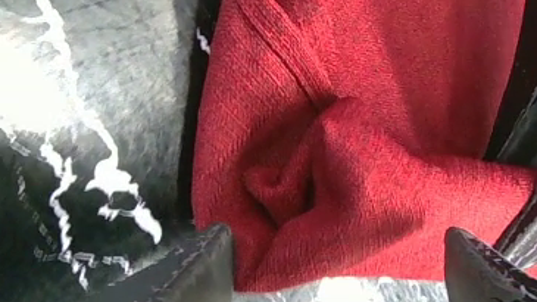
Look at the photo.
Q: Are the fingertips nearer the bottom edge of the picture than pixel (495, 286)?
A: no
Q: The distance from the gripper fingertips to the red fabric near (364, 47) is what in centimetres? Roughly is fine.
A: 7
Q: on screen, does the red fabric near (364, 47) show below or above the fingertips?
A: above
